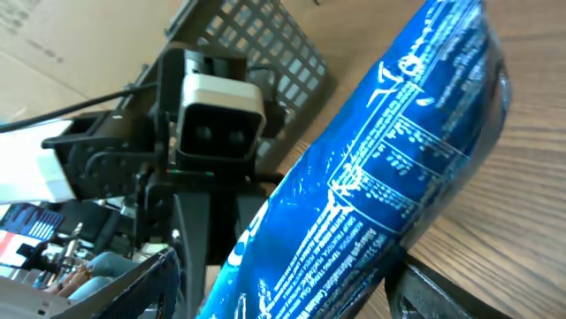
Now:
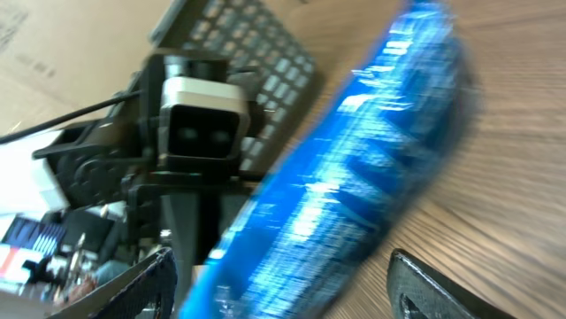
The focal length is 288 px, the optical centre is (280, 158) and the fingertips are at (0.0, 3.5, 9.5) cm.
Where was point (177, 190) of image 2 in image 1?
[189, 190]
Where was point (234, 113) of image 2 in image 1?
[253, 113]
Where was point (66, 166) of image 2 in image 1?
[76, 157]
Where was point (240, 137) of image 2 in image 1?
[256, 138]
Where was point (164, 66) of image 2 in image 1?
[183, 61]
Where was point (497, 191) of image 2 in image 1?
[512, 209]
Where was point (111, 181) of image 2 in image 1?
[121, 175]
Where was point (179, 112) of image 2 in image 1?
[195, 110]
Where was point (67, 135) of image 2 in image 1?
[78, 125]
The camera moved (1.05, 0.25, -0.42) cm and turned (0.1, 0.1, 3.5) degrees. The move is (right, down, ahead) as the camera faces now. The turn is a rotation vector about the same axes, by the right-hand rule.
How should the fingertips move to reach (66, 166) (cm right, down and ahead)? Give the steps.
Match in image 1: (76, 157)
Lens distortion: small
Corrected for the turn = (76, 157) rotated by (-0.1, -0.1, -3.5) degrees = (76, 170)
Disparity in x = 76 - 66 = 10 px
Pixels from centre = 76 - 280 = -204 px
Depth = (focal length · move right - pixels from centre · move ahead) / disparity = (288 · 1.05 - (-204) · (-0.42)) / 10 = (302.4 - 85.68) / 10 = 216.72 / 10 = 21.7 cm
Right of the camera ≈ -16.3 cm
Down from the camera ≈ 0.6 cm
Offset = (right, down, depth) - fingertips = (-16.3, 0.6, 21.7) - (0.0, 3.5, 9.5) = (-16.3, -2.9, 12.2) cm
Would closing now pinch that exact spot? no
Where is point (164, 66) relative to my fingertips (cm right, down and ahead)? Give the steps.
Match in image 1: (183, 61)
Lens distortion: small, but the shift is too small to rely on once the turn is undone
Depth by eye ≈ 21.6 cm
Right of the camera = (x - centre x) · depth / focal length = (164 - 280) · 21.6 / 288 = -8.7 cm
Down from the camera = (y - centre y) · depth / focal length = (66 - 158) · 21.6 / 288 = -6.9 cm
Offset = (right, down, depth) - fingertips = (-8.7, -6.9, 21.6) - (0.0, 3.5, 9.5) = (-8.7, -10.4, 12.1) cm
Would closing now pinch that exact spot? no
